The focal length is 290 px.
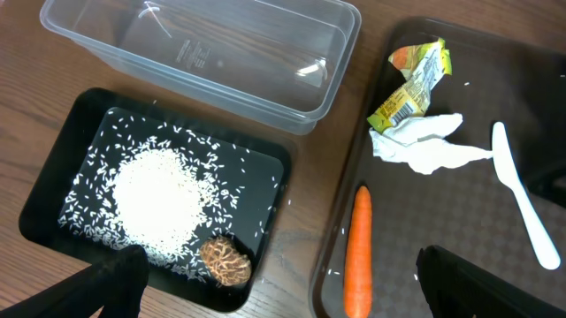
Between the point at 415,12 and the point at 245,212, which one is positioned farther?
the point at 415,12

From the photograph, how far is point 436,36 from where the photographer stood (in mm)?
381

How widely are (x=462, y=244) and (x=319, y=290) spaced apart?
0.174 metres

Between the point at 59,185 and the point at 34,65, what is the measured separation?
18.6 centimetres

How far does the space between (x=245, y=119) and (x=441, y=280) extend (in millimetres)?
313

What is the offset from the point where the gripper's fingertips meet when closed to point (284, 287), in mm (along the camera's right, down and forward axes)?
(0, 113, 233)

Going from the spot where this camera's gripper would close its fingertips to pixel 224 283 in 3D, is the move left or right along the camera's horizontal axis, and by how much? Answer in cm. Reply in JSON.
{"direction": "left", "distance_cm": 6.6}

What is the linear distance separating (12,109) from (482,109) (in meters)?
0.617

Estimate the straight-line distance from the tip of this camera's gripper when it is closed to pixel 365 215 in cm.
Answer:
24.9

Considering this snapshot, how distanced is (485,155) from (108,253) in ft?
1.511

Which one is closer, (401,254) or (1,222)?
(401,254)

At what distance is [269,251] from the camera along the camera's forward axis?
33.7 centimetres

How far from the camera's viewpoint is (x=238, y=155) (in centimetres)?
35.8

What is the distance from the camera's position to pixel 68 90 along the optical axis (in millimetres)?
387

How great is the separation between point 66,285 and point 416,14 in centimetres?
46.1

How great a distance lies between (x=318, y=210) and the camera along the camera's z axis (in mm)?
344

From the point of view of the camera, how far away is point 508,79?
366mm

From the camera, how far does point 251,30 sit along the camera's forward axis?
0.390 meters

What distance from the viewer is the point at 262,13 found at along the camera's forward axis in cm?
35.3

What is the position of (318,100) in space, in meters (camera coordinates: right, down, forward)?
(0.043, -0.075, 0.367)

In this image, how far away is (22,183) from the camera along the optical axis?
1.188ft

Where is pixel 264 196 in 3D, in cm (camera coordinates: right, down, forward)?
(-2.5, 4.5, 34.7)

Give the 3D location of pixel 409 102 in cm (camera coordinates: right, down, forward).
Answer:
(14.3, -6.5, 32.9)

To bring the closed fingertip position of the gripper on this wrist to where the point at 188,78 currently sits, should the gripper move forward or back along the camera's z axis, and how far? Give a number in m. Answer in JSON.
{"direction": "forward", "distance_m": 0.189}

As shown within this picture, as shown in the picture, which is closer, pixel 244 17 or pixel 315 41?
pixel 315 41
